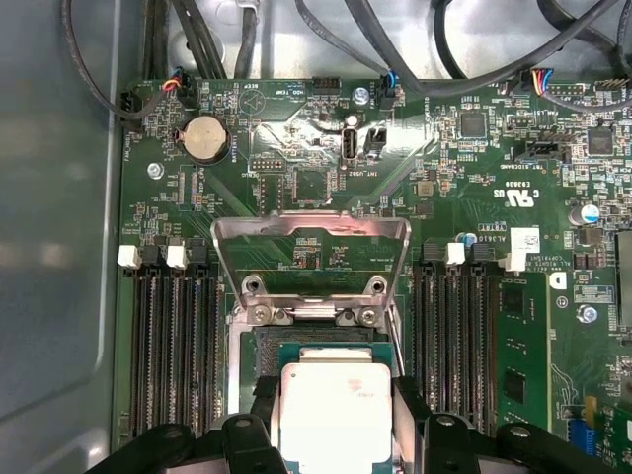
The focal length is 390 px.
The cpu cover located at (311,227) sits 17.7 cm from the camera.
From the lens, the surface at (184,374) is about 17.2 cm away.
From the lens, the surface at (423,327) is about 17.1 cm away.
Between the surface at (259,103) and the surface at (531,366), the one that comes first in depth is the surface at (531,366).
